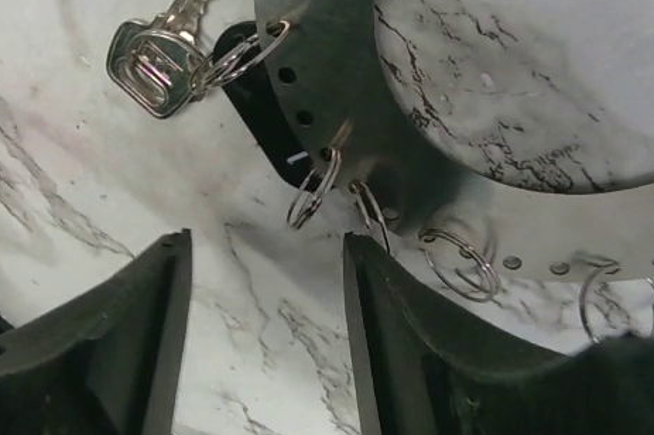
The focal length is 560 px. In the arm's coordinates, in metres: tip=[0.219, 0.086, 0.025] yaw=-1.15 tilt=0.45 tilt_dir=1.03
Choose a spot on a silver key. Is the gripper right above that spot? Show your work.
Silver key: at (154, 58)
Where the gripper would land: (284, 220)
Offset right in the image ≈ -0.035 m
Offset up in the image ≈ 0.046 m
Image right, in the arm's axes = (cos(yaw), sin(yaw)) = (cos(-1.15), sin(-1.15)) = (0.408, -0.913)
Image up, in the arm's axes = (-sin(yaw), cos(yaw)) = (0.913, 0.408)
Move = offset right × image right + offset up × image up = -0.035 × (0.408, -0.913) + 0.046 × (0.913, 0.408) = (0.028, 0.051) m
New position = tip + move = (0.219, 0.086) + (0.028, 0.051) = (0.247, 0.137) m
Length of the move = √(0.028² + 0.051²) = 0.058 m
Lined up (within 0.02 m)? 0.058 ≥ 0.02, so no
